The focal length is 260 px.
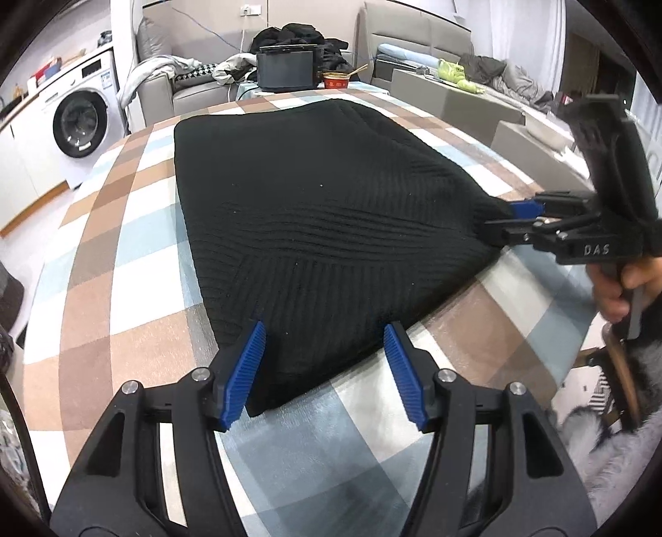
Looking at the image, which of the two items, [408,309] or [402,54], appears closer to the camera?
[408,309]

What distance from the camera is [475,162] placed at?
12.38 inches

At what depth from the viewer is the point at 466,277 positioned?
15.8 cm

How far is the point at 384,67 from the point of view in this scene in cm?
182.5

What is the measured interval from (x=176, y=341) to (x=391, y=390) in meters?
0.125

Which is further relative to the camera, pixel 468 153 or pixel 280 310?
pixel 468 153

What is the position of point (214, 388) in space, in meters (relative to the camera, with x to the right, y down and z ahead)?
(-0.034, 0.041, 0.069)

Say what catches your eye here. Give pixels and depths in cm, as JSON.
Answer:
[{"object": "black ribbed knit garment", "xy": [323, 215], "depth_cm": 17.9}]

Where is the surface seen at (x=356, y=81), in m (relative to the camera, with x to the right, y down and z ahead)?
(0.189, -0.980, 1.135)

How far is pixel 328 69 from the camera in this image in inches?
42.11

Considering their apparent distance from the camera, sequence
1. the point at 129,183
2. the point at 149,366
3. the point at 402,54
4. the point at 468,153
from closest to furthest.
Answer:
1. the point at 149,366
2. the point at 129,183
3. the point at 468,153
4. the point at 402,54

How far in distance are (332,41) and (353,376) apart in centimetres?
198.1

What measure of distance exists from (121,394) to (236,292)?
0.089 metres

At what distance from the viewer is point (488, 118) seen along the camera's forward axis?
65.1 centimetres

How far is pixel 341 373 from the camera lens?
12.1cm

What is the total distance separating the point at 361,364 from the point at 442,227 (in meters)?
0.121

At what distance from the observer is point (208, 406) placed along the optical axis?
63mm

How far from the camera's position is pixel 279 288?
0.142m
